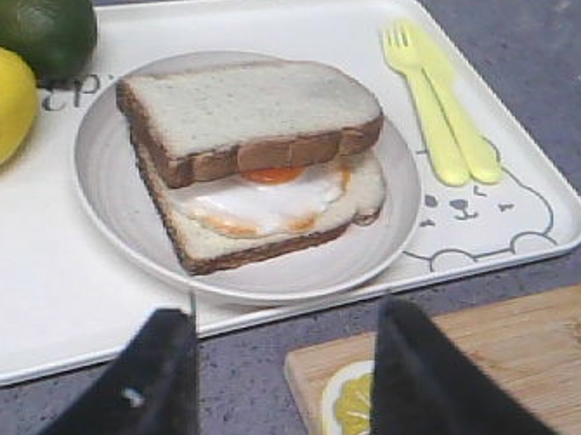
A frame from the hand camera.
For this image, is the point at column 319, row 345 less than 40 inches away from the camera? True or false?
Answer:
true
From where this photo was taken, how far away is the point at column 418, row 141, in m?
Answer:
0.550 metres
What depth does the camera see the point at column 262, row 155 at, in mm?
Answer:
443 millimetres
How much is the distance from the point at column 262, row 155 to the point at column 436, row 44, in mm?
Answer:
234 millimetres
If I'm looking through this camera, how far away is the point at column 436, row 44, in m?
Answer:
0.618 metres
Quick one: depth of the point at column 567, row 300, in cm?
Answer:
46.3 centimetres
